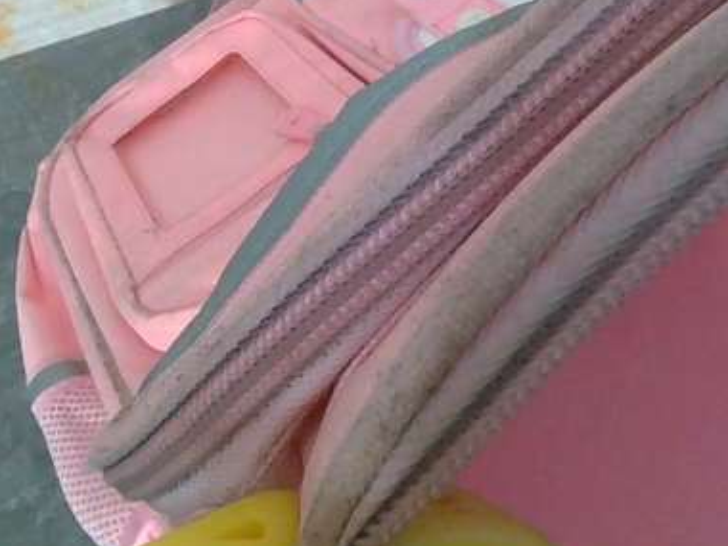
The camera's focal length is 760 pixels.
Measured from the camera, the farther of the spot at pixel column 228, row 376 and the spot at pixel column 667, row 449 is the spot at pixel column 667, row 449.
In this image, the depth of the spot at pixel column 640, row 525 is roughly 220 mm.
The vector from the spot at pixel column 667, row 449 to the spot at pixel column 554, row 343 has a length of 172 mm.
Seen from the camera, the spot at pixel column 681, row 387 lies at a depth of 231 mm.
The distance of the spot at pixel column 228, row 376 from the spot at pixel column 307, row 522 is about 19 mm.
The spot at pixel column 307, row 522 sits 76 mm from the camera.
